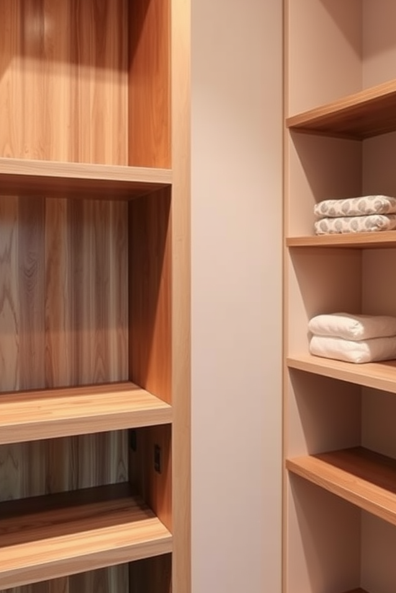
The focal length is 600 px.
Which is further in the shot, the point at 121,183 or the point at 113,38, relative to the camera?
the point at 113,38

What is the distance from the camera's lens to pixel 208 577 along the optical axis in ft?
6.07

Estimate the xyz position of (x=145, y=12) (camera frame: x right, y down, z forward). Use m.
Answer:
(-0.13, -0.73, 1.56)

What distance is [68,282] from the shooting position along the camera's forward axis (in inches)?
66.5

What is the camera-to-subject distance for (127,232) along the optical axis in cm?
175

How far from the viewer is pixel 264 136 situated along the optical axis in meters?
1.92

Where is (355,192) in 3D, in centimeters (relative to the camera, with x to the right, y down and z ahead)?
(55, -36, 205)

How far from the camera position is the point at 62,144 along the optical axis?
5.46 feet

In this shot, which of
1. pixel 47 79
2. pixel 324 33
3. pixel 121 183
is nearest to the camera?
pixel 121 183

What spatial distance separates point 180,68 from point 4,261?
68cm

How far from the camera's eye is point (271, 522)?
1.96 metres

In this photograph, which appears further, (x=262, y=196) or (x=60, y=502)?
(x=262, y=196)

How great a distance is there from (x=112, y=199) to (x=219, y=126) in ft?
1.37

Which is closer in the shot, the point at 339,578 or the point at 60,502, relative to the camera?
the point at 60,502

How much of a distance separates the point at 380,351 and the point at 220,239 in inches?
23.3

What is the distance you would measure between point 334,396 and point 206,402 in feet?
1.59

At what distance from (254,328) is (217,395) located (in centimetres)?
25

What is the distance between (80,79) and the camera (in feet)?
5.50

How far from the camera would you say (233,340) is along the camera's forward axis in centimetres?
188

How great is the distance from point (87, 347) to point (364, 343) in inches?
31.7

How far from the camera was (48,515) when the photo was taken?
1.53 metres

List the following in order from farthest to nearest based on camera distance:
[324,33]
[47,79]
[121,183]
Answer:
[324,33] → [47,79] → [121,183]

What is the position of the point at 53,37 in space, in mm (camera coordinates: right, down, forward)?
(-388, -697, 1648)
